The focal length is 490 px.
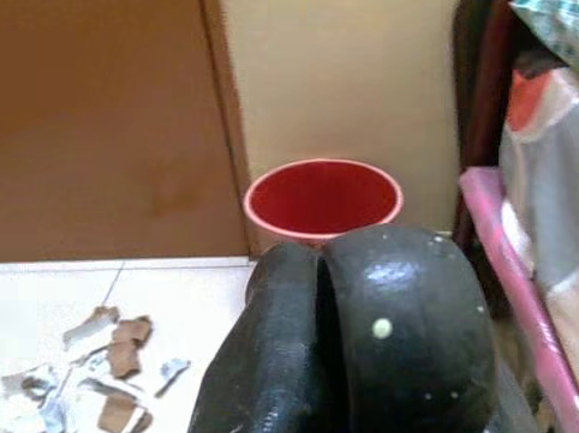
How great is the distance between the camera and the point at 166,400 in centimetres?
94.3

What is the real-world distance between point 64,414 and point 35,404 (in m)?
0.06

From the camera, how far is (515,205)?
2.380 ft

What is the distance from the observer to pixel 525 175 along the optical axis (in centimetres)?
69.4

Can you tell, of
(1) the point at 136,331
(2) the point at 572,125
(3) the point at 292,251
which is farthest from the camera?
(1) the point at 136,331

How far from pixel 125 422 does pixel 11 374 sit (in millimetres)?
294

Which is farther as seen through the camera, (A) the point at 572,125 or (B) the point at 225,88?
(B) the point at 225,88

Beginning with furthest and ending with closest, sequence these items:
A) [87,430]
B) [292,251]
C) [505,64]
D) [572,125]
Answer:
1. [87,430]
2. [505,64]
3. [572,125]
4. [292,251]

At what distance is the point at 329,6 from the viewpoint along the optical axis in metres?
0.88

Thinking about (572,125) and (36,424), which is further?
(36,424)

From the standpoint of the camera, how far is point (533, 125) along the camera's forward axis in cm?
67.9

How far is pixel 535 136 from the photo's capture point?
2.197 feet

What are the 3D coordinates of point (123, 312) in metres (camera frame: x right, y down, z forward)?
(-0.378, 0.219, 1.133)

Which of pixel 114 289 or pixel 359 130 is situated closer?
pixel 359 130

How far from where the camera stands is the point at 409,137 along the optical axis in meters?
1.01

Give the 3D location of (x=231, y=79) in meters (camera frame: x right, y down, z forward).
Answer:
(-0.111, -0.266, 0.974)

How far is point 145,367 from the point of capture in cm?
100.3

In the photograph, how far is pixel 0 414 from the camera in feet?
3.12

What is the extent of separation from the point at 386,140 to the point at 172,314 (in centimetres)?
60.5

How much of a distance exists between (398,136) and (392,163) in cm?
6.7

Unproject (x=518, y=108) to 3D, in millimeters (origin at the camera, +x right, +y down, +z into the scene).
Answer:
(344, -162, 733)

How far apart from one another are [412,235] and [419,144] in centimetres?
98.9

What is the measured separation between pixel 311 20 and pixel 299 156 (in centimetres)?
27.7
